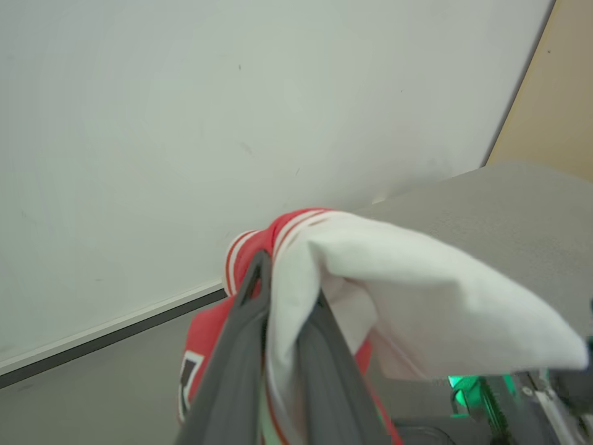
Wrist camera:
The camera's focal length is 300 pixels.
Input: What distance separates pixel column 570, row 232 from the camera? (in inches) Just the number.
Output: 25.0
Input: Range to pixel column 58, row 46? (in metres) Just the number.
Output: 0.408
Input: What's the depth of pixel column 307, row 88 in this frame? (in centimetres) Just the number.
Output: 72.4
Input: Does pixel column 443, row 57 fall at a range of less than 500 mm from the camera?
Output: no
